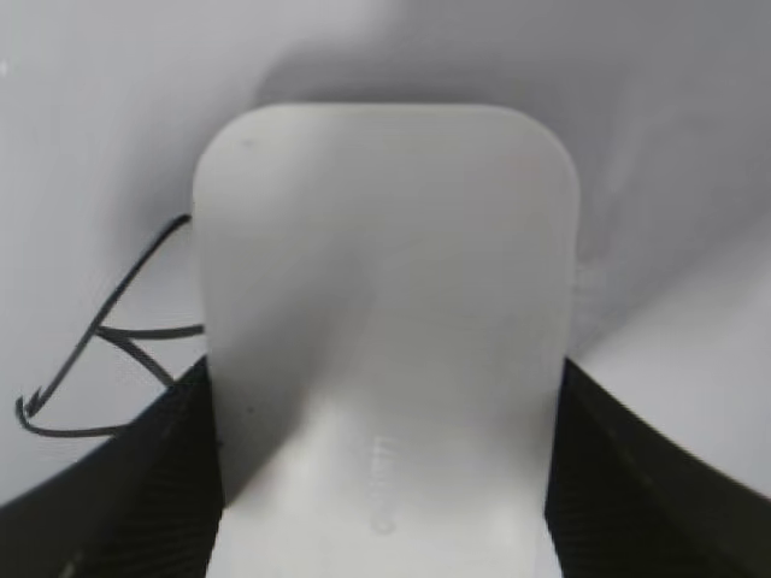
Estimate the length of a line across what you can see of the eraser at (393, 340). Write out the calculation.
Real span ≈ 6.2 cm
Edges: (207, 340), (566, 340)
Apparent span = 566 - 207 = 359 px
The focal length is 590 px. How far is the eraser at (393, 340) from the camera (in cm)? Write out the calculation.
Depth = focal length * real span / apparent span = 590 * 6.2 / 359 = 10.2 cm
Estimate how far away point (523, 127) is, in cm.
9.4
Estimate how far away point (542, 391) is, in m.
0.104
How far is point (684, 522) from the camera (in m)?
0.067
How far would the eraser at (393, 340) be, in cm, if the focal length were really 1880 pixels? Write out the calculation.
Depth = focal length * real span / apparent span = 1880 * 6.2 / 359 = 32.5 cm
